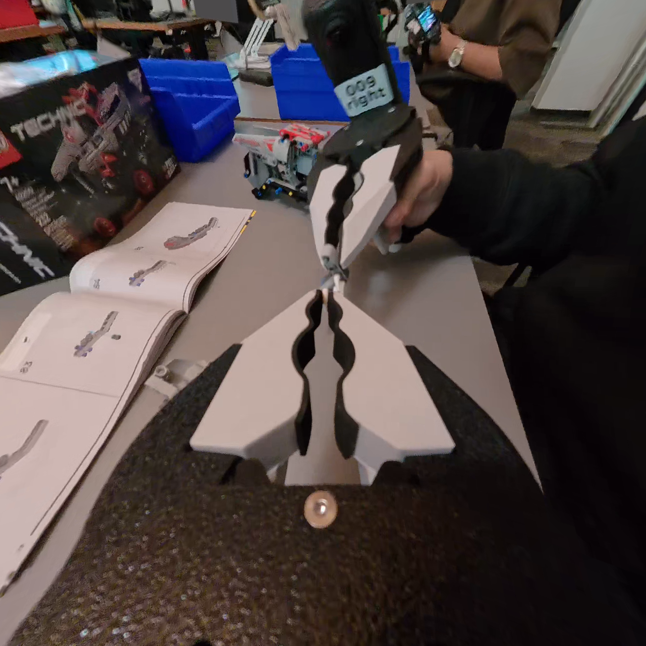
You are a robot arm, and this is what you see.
Pixel (39, 205) sits 0.254 m from the camera.
In camera coordinates, pixel (367, 18) has a depth of 0.174 m.
Of the two, pixel (354, 292) and pixel (378, 443), the farther is pixel (354, 292).
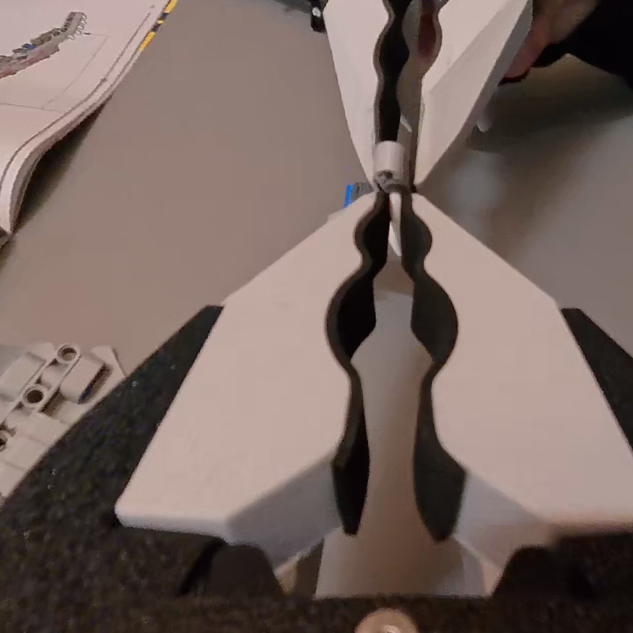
Pixel (373, 258) sits 0.121 m from the camera.
In camera coordinates, pixel (338, 242) has a depth of 0.113 m.
Of the two, pixel (260, 247) and pixel (414, 156), the farther is pixel (260, 247).
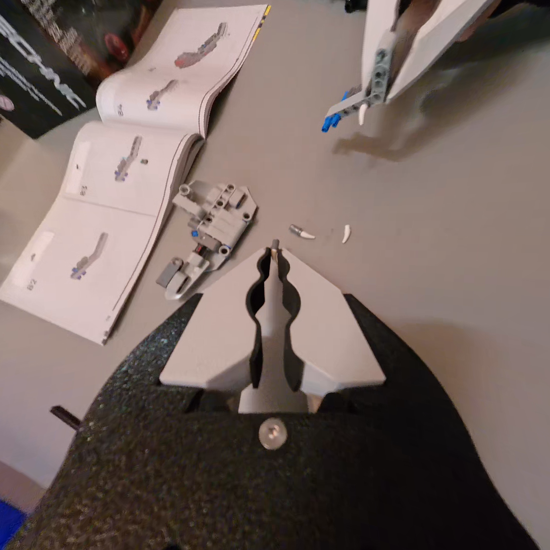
Pixel (186, 257) sits 0.184 m from the camera.
In camera coordinates, pixel (244, 398) has a depth of 0.147 m.
Of the two, pixel (176, 381) and pixel (71, 43), the farther is pixel (71, 43).
